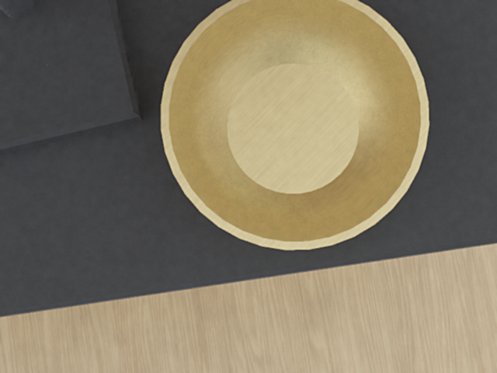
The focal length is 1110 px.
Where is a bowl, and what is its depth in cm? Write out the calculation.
Position in the image: (294, 120)
Edges: (161, 124), (428, 124)
Apparent size = 428 - 161 = 267 px
True size ≈ 10.1 cm
Distance = focal length * true size / apparent size = 1110 * 10.1 / 267 = 42.0 cm
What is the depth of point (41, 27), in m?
0.443
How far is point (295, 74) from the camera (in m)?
0.450
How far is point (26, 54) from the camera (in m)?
0.442
